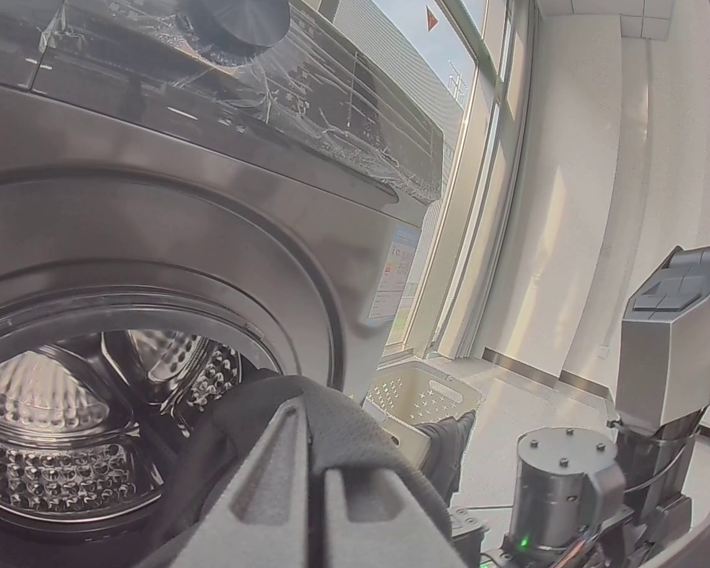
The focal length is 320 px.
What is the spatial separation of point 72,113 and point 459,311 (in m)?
2.220

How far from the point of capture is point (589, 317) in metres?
2.085

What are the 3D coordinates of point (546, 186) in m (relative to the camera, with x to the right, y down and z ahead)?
(1.384, -0.643, 2.080)

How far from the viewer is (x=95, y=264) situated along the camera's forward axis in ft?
0.444

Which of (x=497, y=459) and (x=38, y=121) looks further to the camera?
(x=497, y=459)

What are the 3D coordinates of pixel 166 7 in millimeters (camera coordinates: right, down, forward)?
(-86, -128, 98)

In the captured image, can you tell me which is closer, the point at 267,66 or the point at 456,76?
the point at 267,66

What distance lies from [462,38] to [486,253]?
53.84 inches

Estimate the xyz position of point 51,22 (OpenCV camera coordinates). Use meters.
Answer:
(-0.120, -0.102, 0.065)

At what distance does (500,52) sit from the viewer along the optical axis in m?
1.801

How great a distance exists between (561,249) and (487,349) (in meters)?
0.888

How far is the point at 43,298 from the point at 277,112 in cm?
16.7

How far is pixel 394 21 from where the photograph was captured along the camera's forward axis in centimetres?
108.9

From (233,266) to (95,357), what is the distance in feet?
1.216

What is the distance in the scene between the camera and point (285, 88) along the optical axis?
0.550 feet

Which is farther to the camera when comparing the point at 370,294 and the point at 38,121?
the point at 370,294

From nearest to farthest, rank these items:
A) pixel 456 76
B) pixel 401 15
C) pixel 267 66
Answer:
pixel 267 66 → pixel 401 15 → pixel 456 76

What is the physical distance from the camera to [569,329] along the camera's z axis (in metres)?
2.070

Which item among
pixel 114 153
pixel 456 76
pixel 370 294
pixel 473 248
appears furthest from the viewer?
pixel 473 248

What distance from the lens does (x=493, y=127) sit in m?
1.888

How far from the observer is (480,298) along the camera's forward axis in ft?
7.262

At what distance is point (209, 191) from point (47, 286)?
10.2cm

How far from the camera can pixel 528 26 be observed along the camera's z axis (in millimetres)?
1850
